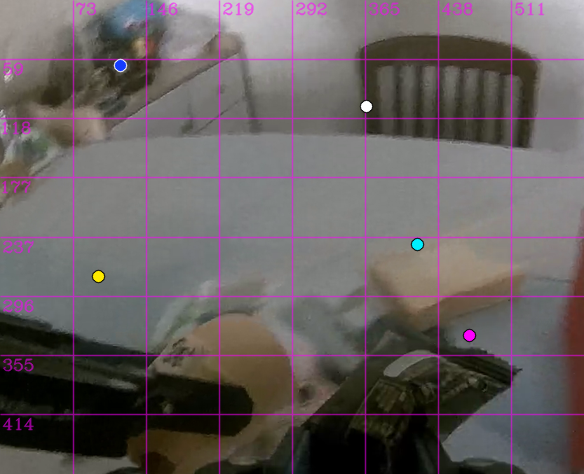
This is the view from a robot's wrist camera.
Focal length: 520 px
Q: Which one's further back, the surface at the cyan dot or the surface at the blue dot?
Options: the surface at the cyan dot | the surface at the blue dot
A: the surface at the blue dot
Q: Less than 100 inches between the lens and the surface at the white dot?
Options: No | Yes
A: Yes
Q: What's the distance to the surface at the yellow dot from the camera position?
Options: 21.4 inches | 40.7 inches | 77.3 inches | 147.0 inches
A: 21.4 inches
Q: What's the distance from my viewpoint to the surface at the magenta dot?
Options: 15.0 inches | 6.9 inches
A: 15.0 inches
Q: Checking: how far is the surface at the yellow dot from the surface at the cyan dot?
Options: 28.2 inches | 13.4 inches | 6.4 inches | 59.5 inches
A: 13.4 inches
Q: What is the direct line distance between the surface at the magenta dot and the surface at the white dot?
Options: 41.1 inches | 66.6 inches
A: 41.1 inches
